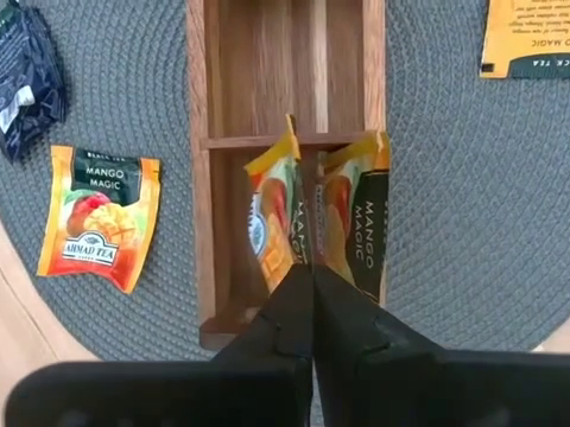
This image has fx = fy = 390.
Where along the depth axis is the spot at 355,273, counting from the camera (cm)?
Depth: 13.0 cm.

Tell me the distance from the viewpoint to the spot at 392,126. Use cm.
Its depth is about 19.5 cm.

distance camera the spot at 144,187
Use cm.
21.1 cm.

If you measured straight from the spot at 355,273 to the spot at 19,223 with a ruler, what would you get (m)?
Roughly 0.208 m in a straight line.

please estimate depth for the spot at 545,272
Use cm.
The camera is 19.0 cm from the spot at 545,272.

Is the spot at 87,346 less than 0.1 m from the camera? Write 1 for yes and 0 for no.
0

